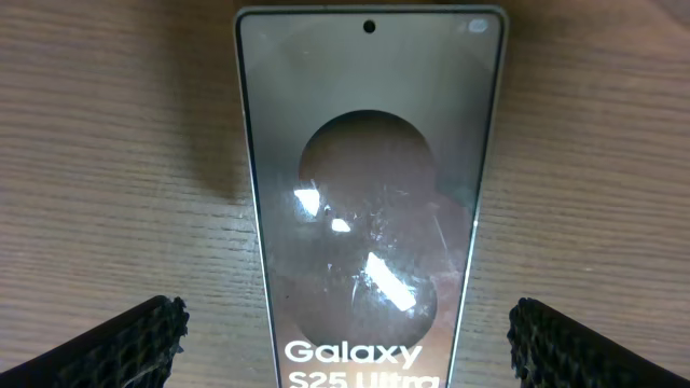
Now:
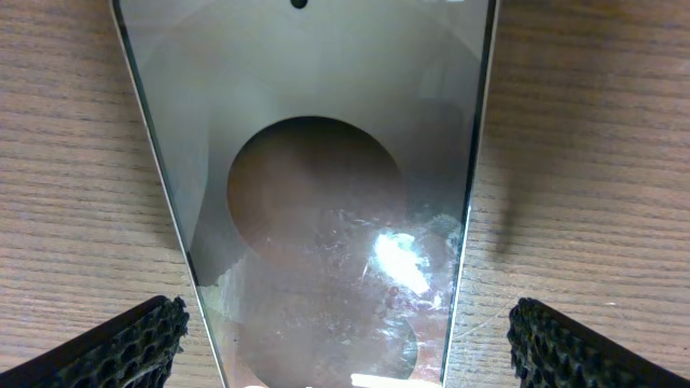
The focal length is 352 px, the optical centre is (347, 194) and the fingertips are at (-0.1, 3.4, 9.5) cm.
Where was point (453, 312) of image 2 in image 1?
[466, 271]
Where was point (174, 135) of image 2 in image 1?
[265, 122]
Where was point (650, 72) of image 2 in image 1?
[609, 86]
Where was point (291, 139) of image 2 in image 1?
[353, 127]
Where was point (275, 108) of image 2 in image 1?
[344, 102]
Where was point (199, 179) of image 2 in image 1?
[279, 157]
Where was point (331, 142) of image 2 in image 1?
[383, 130]
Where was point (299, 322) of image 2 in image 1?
[343, 280]
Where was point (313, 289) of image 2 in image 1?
[357, 250]
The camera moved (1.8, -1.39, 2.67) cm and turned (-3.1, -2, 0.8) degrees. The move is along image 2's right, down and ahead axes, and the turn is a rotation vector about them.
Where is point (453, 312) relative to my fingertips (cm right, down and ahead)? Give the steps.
Same point in image 1: (466, 271)
Lens distortion: small
Without the rotation = (466, 271) rotated by (3.1, 2, -0.8) degrees = (480, 250)
Parallax in y = 250 − 312 = -62 px
Pixels from centre = 250 − 194 = 56 px
Depth = (focal length × move down − pixels from centre × move ahead) ÷ parallax = (352 × (-1.39) − 56 × 2.67) ÷ (-62) = (-489.28 − 149.52) ÷ (-62) = -638.8 ÷ (-62) = 10.3 cm
Right of the camera = (x − centre x) × depth ÷ focal length = (453 − 347) × 10.3 ÷ 352 = 3.1 cm
Down from the camera = (y − centre y) × depth ÷ focal length = (312 − 194) × 10.3 ÷ 352 = 3.5 cm
From the fingertips = (right, down, depth) − fingertips = (3.1, 3.5, 10.3) − (-0.1, 3.4, 9.5) = (3.2, 0.1, 0.8) cm
If I closed now, would that point be between the fingertips? maybe
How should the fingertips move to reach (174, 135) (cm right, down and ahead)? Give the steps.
Same point in image 1: (265, 122)
Lens distortion: small
Without the rotation = (265, 122) rotated by (3.1, 2, -0.8) degrees = (276, 104)
Parallax in x = 276 − 174 = 102 px
Pixels from centre = 276 − 347 = -71 px
Depth = (focal length × move right − pixels from centre × move ahead) ÷ parallax = (352 × 1.8 − (-71) × 2.67) ÷ 102 = (633.6 − (-189.57)) ÷ 102 = 823.17 ÷ 102 = 8.1 cm
Right of the camera = (x − centre x) × depth ÷ focal length = (174 − 347) × 8.1 ÷ 352 = -4.0 cm
Down from the camera = (y − centre y) × depth ÷ focal length = (135 − 194) × 8.1 ÷ 352 = -1.4 cm
From the fingertips = (right, down, depth) − fingertips = (-4.0, -1.4, 8.1) − (-0.1, 3.4, 9.5) = (-3.9, -4.8, -1.4) cm
If I closed now, would that point be between the fingertips? no
